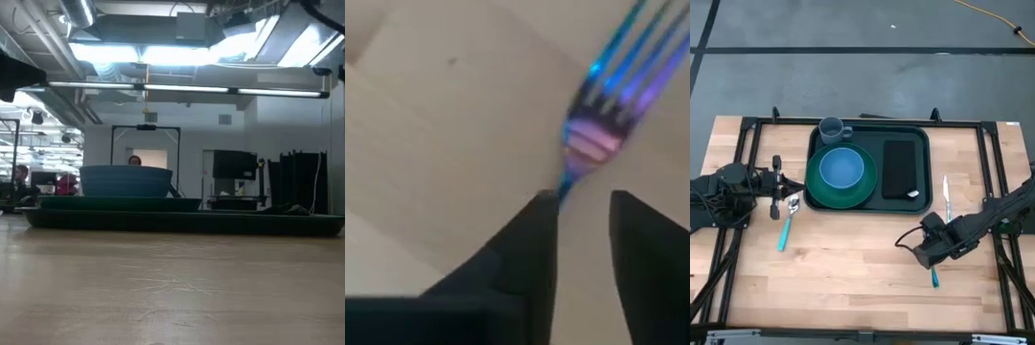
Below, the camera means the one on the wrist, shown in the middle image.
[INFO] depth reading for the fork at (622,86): 139 millimetres
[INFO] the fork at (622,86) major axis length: 70 millimetres
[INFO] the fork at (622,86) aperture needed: 22 millimetres
